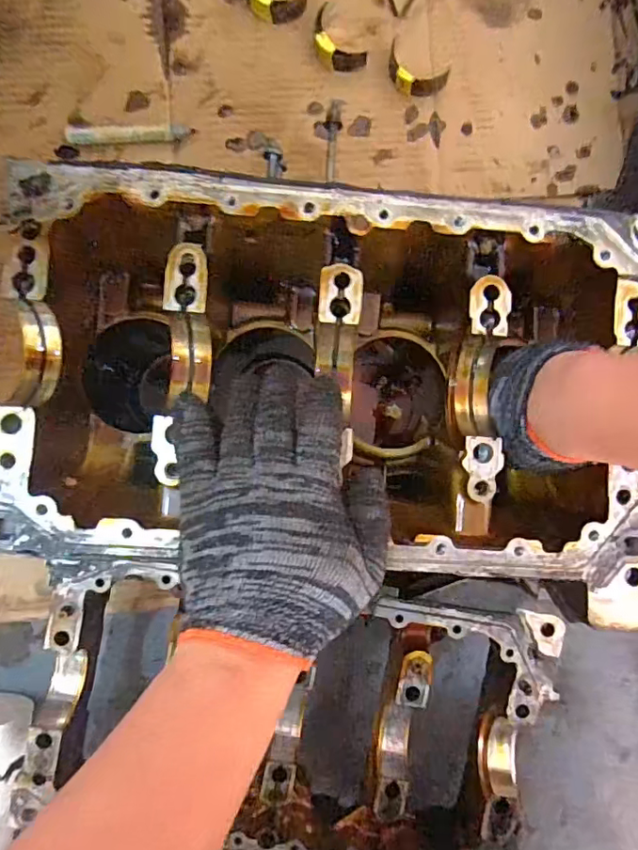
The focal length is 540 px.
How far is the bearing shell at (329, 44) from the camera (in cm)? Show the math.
Opposite edges: (318, 10), (363, 68)
True size ≈ 7.3 cm
Size in pixels = sqrt((363 - 318)^2 + (68 - 10)^2) = 73 px
Depth = focal length * true size / size in pixels = 540 * 7.3 / 73 = 54.0 cm
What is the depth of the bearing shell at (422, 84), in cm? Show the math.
Opposite edges: (389, 54), (447, 82)
True size ≈ 6.5 cm
Size in pixels = sqrt((447 - 389)^2 + (82 - 54)^2) = 64 px
Depth = focal length * true size / size in pixels = 540 * 6.5 / 64 = 54.8 cm
